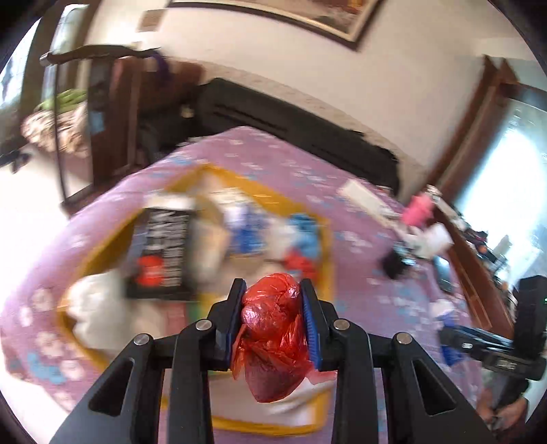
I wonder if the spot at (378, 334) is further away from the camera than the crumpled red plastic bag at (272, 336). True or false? True
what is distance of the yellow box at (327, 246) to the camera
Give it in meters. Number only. 0.305
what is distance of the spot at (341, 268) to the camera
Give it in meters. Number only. 0.344
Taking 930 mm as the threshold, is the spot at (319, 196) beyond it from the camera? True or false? False
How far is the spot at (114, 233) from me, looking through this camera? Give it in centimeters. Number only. 16.2
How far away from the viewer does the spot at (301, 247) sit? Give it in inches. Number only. 11.0
